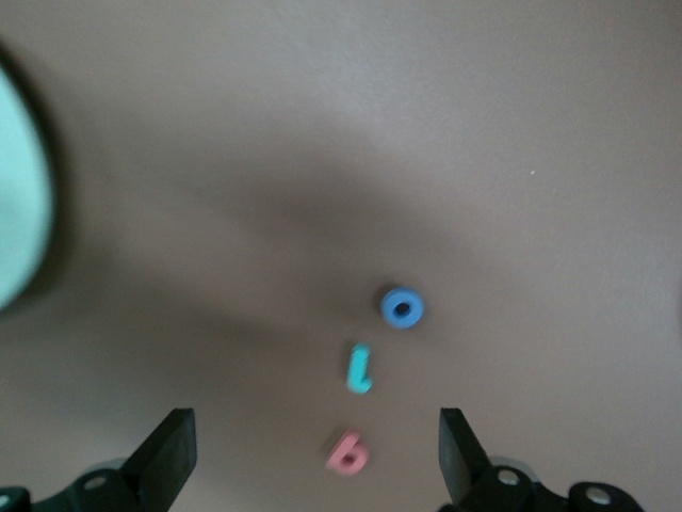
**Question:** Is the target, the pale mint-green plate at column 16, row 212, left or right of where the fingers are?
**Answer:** Left

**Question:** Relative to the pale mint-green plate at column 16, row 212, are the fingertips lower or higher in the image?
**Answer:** Lower

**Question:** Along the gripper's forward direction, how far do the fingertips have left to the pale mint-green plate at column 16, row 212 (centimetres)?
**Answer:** 7.1 cm

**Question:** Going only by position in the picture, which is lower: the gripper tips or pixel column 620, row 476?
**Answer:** Pixel column 620, row 476

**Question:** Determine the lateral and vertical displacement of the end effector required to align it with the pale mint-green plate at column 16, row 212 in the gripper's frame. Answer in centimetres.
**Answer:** 17.2 cm to the left, then 8.3 cm up

